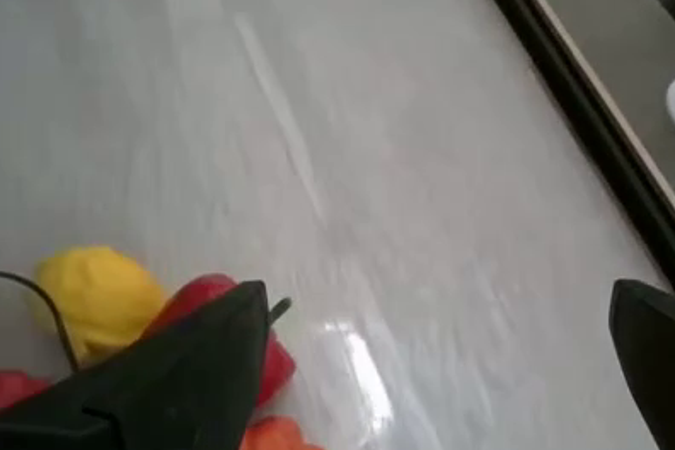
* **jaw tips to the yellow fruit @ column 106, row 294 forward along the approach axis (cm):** 14.4
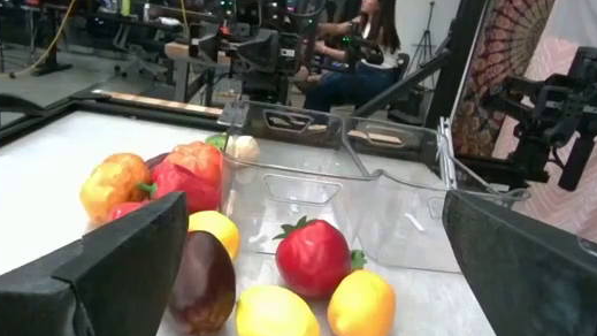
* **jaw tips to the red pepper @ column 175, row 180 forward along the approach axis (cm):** 24.8
